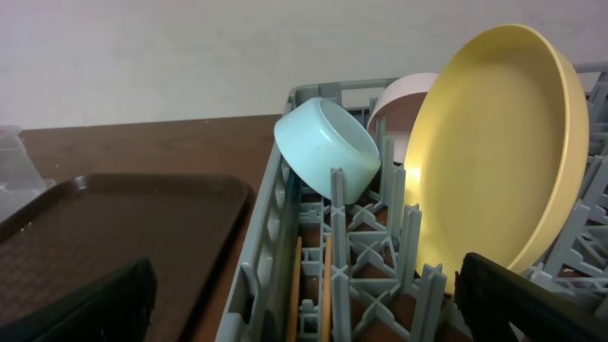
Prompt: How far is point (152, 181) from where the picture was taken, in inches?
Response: about 17.2in

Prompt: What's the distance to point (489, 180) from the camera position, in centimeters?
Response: about 22.1cm

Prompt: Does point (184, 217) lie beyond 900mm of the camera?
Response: no

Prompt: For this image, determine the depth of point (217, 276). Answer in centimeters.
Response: about 29.7cm

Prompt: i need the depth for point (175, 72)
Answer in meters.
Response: about 0.583m

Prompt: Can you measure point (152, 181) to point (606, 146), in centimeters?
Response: about 58.3cm

